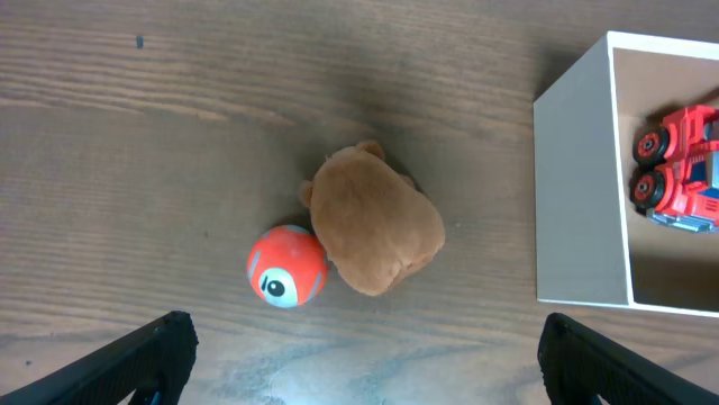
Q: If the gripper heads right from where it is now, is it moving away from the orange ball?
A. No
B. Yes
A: B. Yes
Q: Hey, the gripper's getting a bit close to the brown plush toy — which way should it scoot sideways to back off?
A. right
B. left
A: B. left
